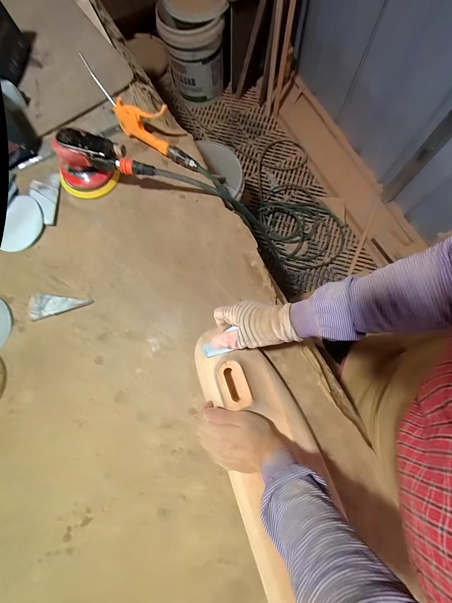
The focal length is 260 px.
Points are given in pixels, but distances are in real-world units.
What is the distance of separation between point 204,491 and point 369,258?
1.331 metres

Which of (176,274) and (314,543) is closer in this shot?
(314,543)

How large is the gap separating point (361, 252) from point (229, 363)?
4.132ft

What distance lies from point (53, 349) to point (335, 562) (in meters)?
0.495

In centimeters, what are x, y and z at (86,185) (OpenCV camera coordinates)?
(-27.5, -22.8, 52.8)

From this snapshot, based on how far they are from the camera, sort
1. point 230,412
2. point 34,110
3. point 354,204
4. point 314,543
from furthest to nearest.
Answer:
point 354,204
point 34,110
point 230,412
point 314,543

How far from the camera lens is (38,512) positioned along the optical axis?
40.8cm

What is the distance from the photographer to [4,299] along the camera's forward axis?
1.619 feet

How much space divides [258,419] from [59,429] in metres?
0.341

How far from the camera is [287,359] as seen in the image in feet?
1.471

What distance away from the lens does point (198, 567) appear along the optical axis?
38.4cm

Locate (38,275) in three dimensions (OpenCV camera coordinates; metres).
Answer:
(-0.359, -0.049, 0.505)

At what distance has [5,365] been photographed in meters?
0.460

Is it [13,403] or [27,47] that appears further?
[27,47]

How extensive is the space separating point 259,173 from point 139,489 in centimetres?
158.2

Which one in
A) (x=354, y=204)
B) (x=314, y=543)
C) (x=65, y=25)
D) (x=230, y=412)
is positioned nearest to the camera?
(x=314, y=543)

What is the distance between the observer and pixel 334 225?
1.432m

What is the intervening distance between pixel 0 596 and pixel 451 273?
2.489 feet

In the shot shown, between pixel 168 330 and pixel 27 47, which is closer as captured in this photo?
pixel 168 330

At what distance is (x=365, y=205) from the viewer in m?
1.456

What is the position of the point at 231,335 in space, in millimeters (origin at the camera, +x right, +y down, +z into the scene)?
(9, 53, 394)

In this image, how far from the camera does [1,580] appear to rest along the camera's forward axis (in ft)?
1.280

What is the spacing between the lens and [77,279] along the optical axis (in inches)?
19.76
